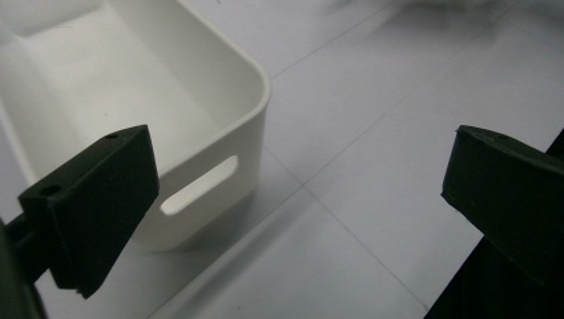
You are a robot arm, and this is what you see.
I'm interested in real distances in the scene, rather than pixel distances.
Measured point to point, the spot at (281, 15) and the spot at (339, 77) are 10 centimeters apart.
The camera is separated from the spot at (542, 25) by 32 centimeters.
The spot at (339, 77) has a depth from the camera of 26 centimeters.
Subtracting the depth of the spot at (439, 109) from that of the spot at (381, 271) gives -7 centimeters.
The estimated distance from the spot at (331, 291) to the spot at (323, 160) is 9 centimeters.
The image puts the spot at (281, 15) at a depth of 30 centimeters.
